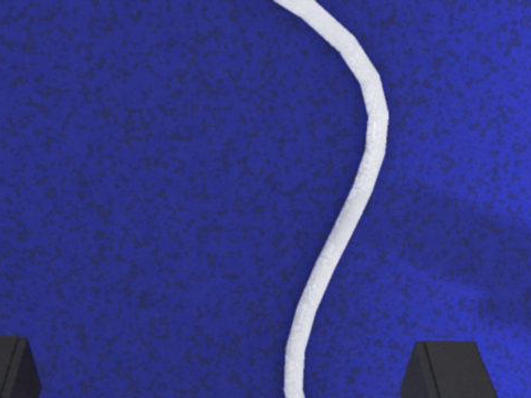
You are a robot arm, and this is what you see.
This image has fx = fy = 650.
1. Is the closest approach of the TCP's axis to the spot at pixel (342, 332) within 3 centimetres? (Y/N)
N
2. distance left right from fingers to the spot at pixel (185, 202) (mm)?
12 millimetres left
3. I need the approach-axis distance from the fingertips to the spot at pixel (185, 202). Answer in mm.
79 millimetres
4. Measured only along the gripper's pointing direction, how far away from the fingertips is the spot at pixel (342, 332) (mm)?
61 millimetres
